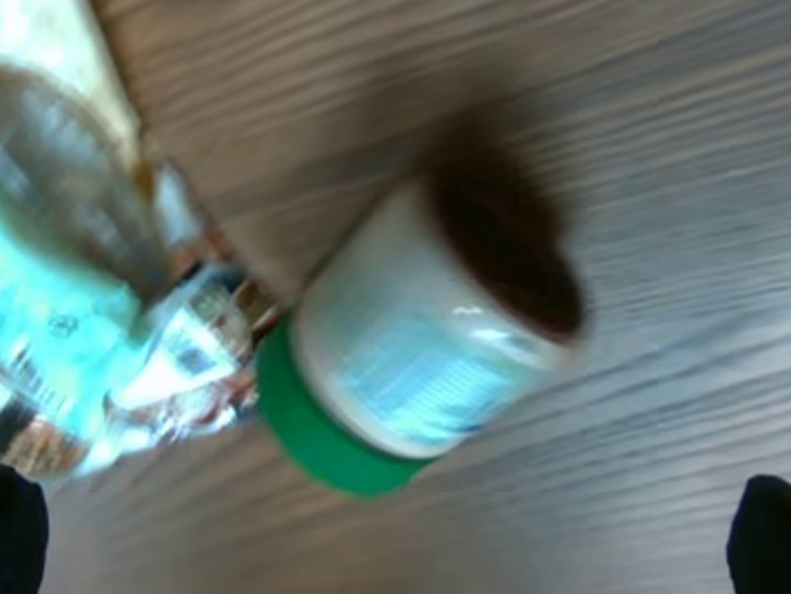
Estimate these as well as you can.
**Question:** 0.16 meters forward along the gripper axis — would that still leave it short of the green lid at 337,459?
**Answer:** no

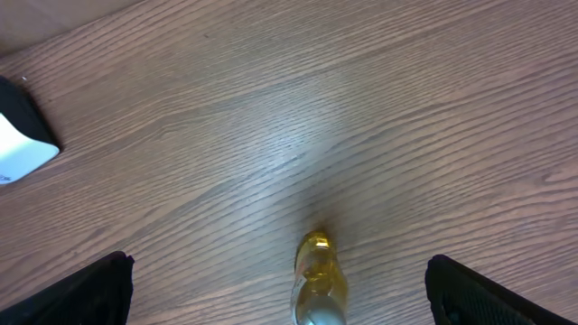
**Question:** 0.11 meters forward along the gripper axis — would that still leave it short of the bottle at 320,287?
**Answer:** no

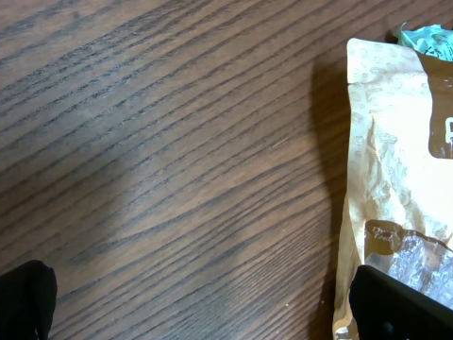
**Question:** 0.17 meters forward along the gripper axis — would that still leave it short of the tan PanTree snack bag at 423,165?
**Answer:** no

